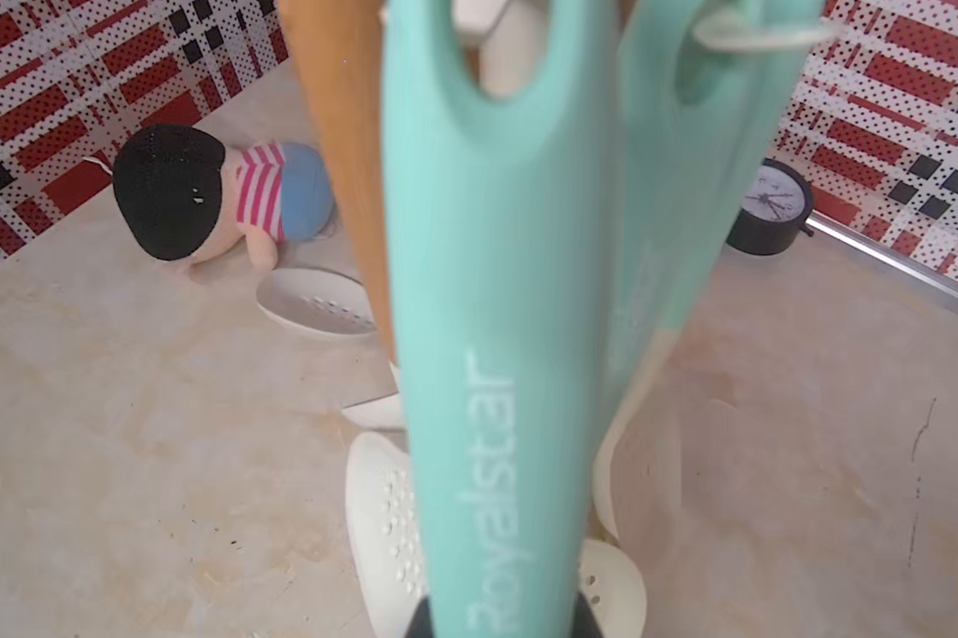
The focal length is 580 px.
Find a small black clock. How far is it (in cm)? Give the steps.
Pixel: (778, 202)
Endpoints: (753, 254), (795, 170)
Apparent size = √((795 - 753)² + (254 - 170)²) = 94 px
Real size ≈ 9.3 cm
Depth = focal length × real size / apparent size = 580 × 9.3 / 94 = 57.4 cm
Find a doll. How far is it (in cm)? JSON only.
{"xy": [202, 198], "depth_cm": 48.7}
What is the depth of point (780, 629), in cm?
40.0
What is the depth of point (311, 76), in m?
0.092
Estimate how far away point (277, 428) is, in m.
0.463
